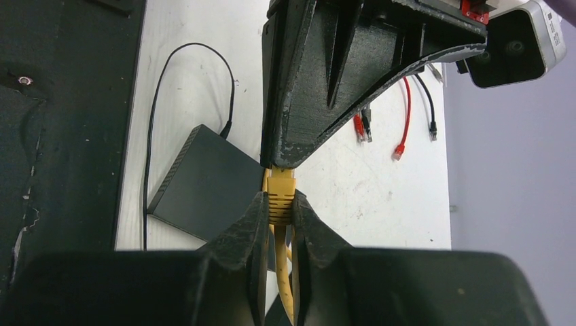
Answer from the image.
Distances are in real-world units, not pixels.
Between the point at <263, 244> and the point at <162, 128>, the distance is 0.243m.
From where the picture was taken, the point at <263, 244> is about 0.089m away.
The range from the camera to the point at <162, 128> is 0.294m.
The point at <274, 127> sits 0.127m from the camera.
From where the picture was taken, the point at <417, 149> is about 0.625m away.
